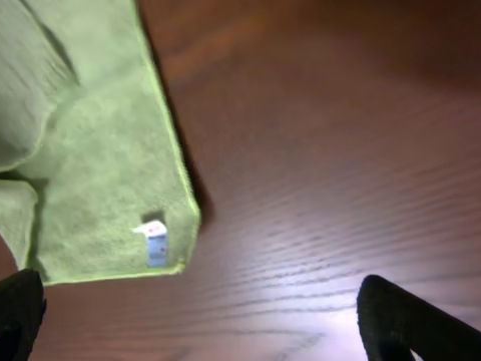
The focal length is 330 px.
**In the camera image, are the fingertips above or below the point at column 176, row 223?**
below

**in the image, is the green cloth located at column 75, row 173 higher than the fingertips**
yes

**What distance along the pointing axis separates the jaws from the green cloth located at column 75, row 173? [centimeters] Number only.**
17.0

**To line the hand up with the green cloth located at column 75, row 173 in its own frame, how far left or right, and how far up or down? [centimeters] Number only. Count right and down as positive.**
(-10.1, 3.5)

